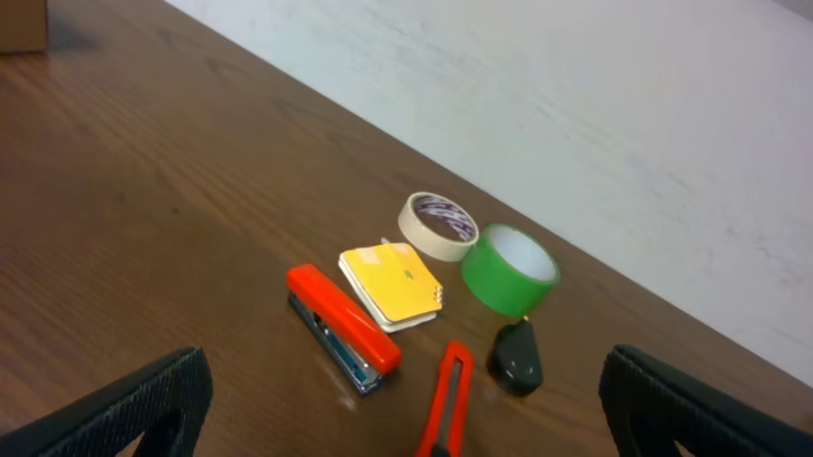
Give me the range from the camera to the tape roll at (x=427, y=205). about 48.3cm
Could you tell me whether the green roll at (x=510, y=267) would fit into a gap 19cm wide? yes
